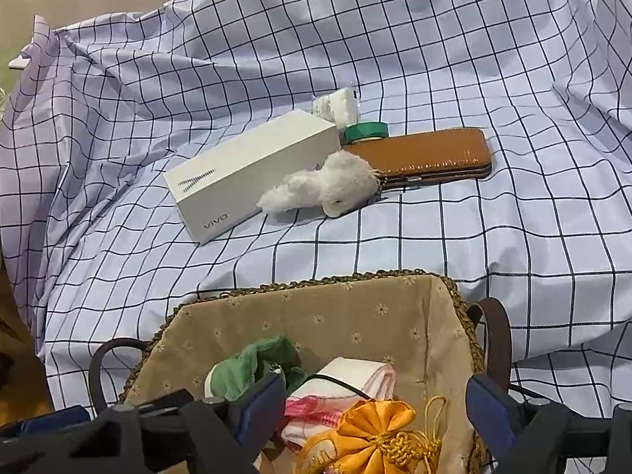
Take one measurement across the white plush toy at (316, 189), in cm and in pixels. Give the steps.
Real span: about 4.6 cm
Opposite edges: (307, 170), (330, 217)
Apparent span = sqrt((330 - 307)^2 + (217 - 170)^2) = 52 px
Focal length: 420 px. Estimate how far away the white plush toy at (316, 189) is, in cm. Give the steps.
Depth = focal length * real span / apparent span = 420 * 4.6 / 52 = 37.2 cm
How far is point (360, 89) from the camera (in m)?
0.59
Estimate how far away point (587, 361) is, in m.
0.33
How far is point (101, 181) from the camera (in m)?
0.50
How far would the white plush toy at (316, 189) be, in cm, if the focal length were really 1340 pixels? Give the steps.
Depth = focal length * real span / apparent span = 1340 * 4.6 / 52 = 118.5 cm
